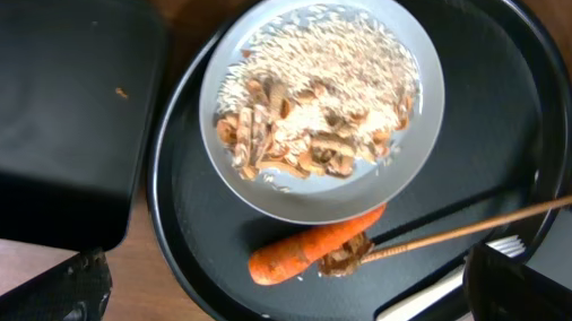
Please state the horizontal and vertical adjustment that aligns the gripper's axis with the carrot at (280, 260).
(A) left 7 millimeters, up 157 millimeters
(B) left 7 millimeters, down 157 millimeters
(B) left 7 millimeters, down 157 millimeters
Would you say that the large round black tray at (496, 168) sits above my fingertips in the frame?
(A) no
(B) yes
(B) yes
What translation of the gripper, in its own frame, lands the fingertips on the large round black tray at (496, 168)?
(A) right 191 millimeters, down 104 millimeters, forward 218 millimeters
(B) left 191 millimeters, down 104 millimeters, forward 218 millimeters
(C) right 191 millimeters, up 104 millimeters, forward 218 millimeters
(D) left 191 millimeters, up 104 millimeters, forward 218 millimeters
(A) right 191 millimeters, down 104 millimeters, forward 218 millimeters
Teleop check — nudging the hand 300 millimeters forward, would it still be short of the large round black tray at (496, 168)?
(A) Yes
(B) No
(B) No
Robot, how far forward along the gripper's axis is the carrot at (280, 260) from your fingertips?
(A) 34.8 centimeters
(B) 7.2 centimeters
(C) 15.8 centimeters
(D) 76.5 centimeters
(C) 15.8 centimeters
